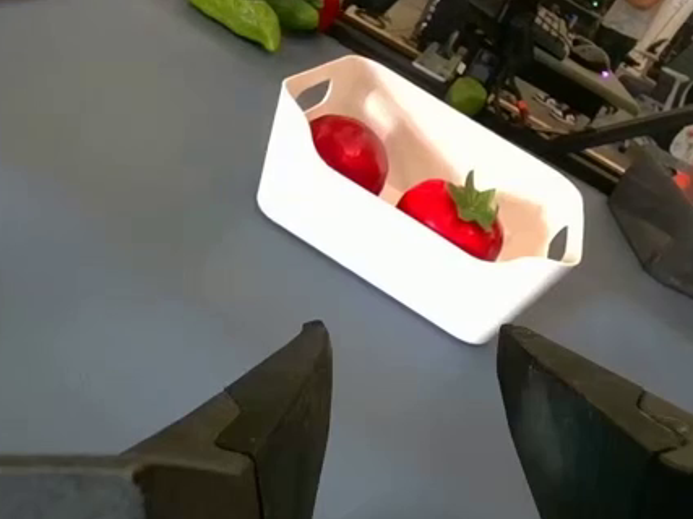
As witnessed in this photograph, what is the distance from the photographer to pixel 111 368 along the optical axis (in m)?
0.210

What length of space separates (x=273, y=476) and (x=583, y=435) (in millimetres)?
42

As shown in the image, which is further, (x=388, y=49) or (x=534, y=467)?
(x=388, y=49)

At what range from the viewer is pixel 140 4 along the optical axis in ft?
1.632

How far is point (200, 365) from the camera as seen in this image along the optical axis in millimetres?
228

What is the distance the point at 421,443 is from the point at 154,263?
154 millimetres

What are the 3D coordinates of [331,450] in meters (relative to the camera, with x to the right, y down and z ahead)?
(-0.006, 0.080, 0.221)

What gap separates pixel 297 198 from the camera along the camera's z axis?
310 millimetres

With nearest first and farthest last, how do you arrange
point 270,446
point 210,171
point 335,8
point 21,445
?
point 270,446, point 21,445, point 210,171, point 335,8

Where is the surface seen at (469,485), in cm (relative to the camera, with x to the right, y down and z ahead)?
(5.6, 10.2, 23.5)

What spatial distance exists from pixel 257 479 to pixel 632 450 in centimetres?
4.3

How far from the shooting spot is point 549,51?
3.418 ft

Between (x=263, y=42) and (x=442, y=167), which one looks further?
(x=263, y=42)

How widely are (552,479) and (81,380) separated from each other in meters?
0.180

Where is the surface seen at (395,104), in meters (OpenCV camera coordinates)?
(0.037, -0.117, 0.394)

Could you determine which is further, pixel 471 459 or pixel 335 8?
pixel 335 8

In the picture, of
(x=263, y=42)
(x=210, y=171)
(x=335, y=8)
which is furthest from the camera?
(x=335, y=8)

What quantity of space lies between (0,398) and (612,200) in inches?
25.50

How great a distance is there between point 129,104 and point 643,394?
1.200 ft

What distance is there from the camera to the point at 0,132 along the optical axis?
0.948ft

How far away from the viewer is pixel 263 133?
0.403 m

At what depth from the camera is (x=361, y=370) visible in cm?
26.2

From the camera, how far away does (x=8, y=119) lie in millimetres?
299
